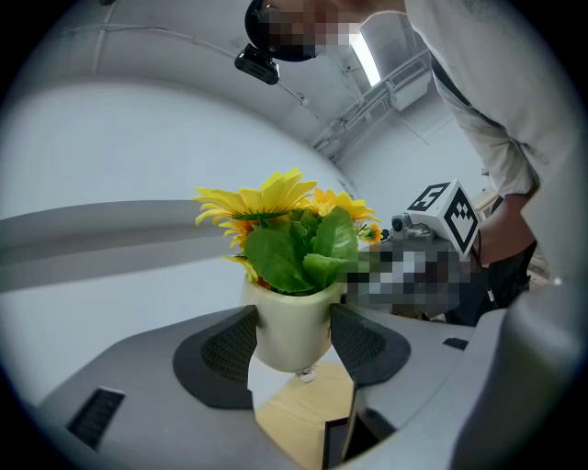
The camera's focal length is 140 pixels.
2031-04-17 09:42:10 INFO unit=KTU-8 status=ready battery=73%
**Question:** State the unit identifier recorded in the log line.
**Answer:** The unit identifier is KTU-8.

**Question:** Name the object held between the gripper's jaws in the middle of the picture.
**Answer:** It is a potted plant with yellow flowers.

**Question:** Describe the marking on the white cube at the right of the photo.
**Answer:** Black-and-white square marker patterns

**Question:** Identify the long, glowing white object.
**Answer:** A ceiling light

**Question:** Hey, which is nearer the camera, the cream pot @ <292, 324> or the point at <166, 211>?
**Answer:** cream pot @ <292, 324>

